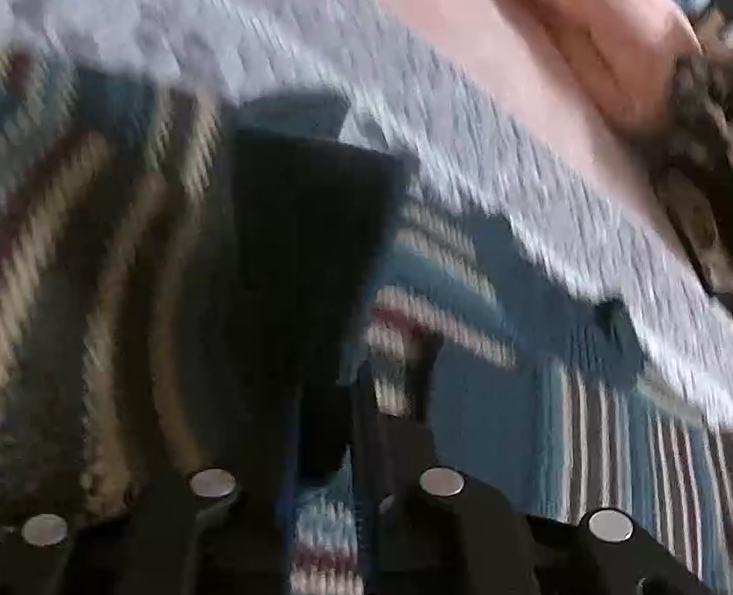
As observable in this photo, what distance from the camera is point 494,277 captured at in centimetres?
29.2

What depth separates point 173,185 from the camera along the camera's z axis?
182 mm

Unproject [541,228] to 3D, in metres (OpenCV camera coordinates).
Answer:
(0.131, -0.049, 0.393)

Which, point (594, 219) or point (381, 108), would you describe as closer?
point (381, 108)

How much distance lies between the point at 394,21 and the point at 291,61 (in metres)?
0.159

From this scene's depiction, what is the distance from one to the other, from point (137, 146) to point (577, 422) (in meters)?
0.249

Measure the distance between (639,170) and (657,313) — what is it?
31.2cm

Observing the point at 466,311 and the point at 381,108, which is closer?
the point at 466,311

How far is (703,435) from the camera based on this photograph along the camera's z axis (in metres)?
0.379

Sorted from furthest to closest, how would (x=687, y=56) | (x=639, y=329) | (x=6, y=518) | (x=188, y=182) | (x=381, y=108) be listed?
(x=687, y=56), (x=639, y=329), (x=381, y=108), (x=188, y=182), (x=6, y=518)

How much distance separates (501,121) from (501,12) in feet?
1.042

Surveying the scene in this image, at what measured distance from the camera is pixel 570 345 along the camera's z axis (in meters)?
0.318

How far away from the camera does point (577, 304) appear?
13.62 inches

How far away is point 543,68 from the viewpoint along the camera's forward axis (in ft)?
2.054

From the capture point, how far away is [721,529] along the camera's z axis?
33.8 cm

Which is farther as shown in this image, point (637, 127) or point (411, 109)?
point (637, 127)

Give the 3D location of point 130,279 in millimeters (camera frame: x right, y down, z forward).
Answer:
(-72, -4, 156)

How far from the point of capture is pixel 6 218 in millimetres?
135

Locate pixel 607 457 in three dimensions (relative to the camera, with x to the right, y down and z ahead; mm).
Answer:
(137, 93, 283)

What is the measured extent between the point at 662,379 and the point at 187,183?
377 mm

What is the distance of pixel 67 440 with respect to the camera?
12.4 cm

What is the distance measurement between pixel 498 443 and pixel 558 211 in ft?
0.837

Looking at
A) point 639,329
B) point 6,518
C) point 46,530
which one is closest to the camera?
point 46,530
